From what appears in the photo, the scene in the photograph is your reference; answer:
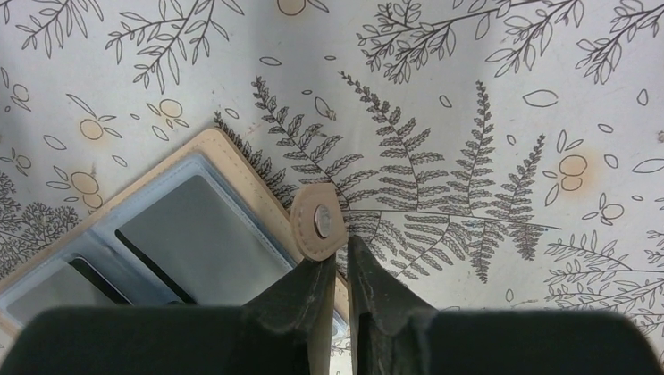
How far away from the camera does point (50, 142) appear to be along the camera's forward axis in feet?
0.488

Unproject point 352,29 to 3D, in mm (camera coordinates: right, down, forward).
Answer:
(6, -48, 119)

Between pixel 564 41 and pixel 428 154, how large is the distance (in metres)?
0.052

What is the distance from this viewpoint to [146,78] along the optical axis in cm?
13.4

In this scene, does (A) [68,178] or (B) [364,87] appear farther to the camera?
(A) [68,178]

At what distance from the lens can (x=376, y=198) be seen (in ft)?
0.464

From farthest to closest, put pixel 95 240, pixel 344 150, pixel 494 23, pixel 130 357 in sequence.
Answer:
pixel 95 240, pixel 344 150, pixel 494 23, pixel 130 357

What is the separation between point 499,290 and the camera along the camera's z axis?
0.498ft

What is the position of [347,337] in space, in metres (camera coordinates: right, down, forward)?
(0.007, 0.067, 0.171)

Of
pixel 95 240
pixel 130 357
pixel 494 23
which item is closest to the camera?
pixel 130 357

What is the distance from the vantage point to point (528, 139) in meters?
0.126

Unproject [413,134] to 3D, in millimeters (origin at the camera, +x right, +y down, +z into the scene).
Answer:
(27, -18, 130)

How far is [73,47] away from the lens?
0.133 m

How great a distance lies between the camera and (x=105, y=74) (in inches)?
5.32

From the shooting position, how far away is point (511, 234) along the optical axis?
141 mm

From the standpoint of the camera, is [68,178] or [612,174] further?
[68,178]

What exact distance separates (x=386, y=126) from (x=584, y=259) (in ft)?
0.298

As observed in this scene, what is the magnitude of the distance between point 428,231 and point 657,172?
78 millimetres

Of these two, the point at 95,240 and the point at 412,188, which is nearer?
the point at 412,188

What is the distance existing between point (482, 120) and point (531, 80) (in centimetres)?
1.8

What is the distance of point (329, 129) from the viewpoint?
13.3 centimetres

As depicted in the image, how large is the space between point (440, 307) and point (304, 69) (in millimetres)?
109

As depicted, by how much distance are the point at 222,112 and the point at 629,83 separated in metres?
0.130
